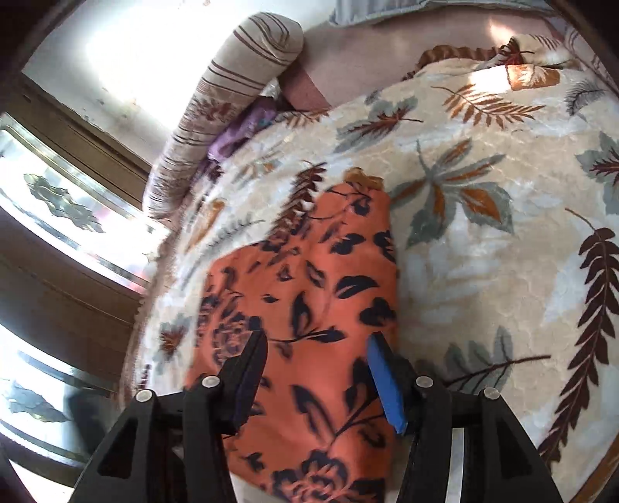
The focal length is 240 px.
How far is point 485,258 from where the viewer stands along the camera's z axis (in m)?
0.158

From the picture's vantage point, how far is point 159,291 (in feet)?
1.751

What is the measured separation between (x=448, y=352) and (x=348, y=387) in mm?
79

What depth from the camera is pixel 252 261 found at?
0.814ft

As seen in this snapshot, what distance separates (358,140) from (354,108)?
0.126m

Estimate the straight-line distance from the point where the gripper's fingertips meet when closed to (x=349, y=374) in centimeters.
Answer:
3.5

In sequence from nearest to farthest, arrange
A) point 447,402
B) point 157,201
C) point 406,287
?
point 447,402
point 406,287
point 157,201

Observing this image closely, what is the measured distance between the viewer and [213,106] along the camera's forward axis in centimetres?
37.9

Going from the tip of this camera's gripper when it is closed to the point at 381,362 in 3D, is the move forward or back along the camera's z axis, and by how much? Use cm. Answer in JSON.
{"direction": "back", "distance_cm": 3.6}

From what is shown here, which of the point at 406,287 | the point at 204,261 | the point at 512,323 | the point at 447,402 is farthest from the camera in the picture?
the point at 204,261

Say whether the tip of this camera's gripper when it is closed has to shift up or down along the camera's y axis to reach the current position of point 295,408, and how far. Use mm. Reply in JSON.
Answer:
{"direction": "down", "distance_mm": 57}

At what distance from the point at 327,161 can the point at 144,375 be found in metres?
0.561

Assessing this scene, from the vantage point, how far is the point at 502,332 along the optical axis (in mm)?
127

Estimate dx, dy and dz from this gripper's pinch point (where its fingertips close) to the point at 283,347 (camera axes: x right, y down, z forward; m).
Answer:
(-0.024, 0.021, 0.046)

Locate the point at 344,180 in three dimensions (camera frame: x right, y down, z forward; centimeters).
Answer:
(3.0, -8.9, 21.6)

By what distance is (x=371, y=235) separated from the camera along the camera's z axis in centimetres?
17.9

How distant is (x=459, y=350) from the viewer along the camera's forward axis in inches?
5.63

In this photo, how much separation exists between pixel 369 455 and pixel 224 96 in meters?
0.575

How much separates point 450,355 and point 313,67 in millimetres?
569

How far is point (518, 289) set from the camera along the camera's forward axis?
5.14 inches

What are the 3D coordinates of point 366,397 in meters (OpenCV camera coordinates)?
(0.031, 0.074, 0.124)

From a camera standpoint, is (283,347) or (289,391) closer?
(289,391)

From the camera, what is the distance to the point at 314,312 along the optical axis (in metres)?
0.174

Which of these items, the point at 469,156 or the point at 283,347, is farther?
the point at 469,156

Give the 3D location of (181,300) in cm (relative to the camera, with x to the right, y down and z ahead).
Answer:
(-26.3, 5.5, 42.0)

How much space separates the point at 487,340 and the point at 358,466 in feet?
0.399
